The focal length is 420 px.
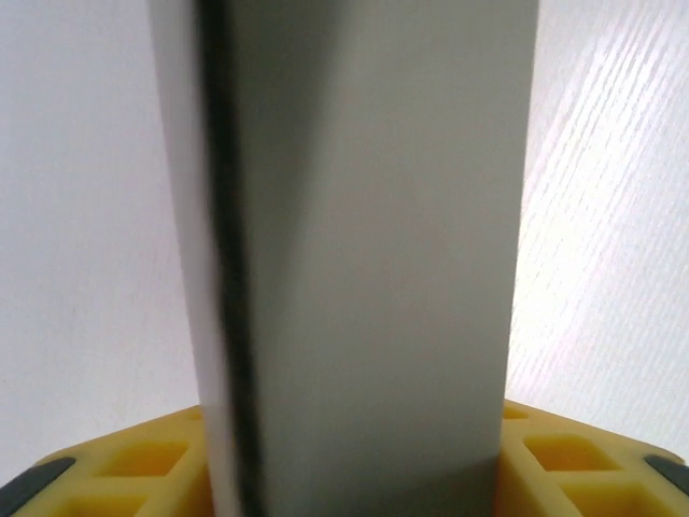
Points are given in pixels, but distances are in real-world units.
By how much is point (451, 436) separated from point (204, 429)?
1.66 inches

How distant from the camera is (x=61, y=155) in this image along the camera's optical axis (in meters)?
0.15

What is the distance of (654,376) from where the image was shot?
0.16 m

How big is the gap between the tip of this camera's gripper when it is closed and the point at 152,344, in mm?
108

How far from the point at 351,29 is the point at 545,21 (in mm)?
111

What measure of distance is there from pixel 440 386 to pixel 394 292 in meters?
0.02

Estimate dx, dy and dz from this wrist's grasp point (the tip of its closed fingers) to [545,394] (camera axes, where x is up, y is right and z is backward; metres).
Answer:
(-0.018, 0.077, -0.069)

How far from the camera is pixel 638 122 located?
13.6 cm

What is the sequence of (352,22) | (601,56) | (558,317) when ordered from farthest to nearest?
(558,317) > (601,56) > (352,22)

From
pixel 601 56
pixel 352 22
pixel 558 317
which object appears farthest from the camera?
pixel 558 317

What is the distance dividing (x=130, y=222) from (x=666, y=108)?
0.616ft

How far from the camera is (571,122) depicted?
13.7 centimetres

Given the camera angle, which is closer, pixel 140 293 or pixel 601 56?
pixel 601 56

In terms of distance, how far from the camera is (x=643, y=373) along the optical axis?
0.521 feet

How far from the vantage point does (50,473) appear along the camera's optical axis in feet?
0.20

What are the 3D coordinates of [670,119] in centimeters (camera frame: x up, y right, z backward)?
(4.5, 10.7, -13.6)

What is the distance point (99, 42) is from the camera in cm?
14.1

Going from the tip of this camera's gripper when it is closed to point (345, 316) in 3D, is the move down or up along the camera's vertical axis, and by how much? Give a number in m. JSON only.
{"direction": "up", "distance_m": 0.027}

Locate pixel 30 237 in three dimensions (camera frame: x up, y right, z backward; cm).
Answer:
(0.8, -11.7, -15.8)

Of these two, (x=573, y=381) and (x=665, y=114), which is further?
(x=573, y=381)

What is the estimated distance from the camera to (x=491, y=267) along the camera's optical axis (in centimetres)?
6.1

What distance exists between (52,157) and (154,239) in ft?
0.15

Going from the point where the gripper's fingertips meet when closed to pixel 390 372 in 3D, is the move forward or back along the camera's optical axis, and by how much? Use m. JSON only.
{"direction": "back", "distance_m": 0.033}

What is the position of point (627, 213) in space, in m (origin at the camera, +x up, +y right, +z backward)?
(0.015, 0.098, -0.144)

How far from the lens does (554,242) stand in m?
0.15

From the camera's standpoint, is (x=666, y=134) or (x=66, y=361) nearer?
(x=666, y=134)

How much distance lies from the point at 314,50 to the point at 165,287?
0.13 metres
